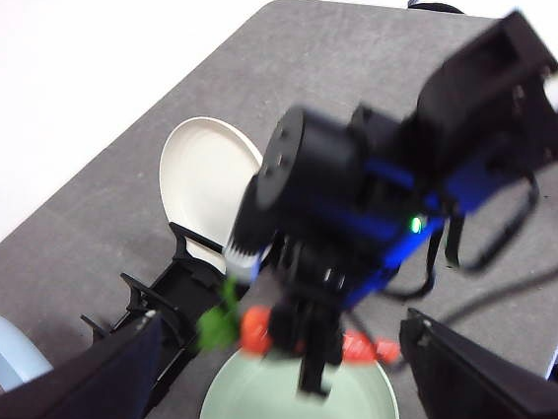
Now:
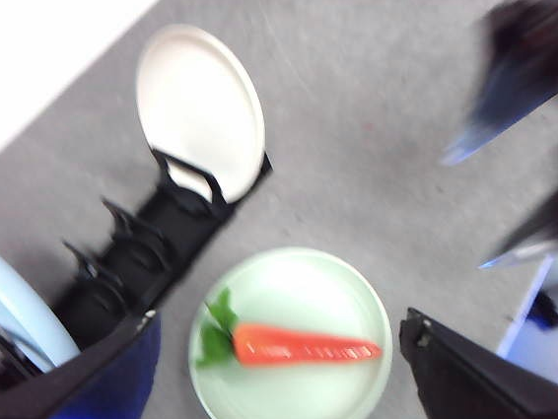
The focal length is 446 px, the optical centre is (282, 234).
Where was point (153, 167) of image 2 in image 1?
[170, 240]
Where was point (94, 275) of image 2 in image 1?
hidden
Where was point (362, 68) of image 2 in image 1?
hidden
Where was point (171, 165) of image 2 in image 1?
[188, 240]
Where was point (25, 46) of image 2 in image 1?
[55, 126]
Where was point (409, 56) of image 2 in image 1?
hidden
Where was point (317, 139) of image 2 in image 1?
hidden
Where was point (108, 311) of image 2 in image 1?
hidden
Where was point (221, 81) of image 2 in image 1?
[238, 162]
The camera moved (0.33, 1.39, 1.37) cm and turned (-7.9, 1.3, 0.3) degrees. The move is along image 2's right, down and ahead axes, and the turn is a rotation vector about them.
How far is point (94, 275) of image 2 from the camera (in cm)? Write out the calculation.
In image 1: hidden, so can't triangulate
Estimated depth ≈ 53.2 cm
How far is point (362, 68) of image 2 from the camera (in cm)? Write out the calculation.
In image 1: hidden, so can't triangulate
Estimated depth ≈ 63.2 cm
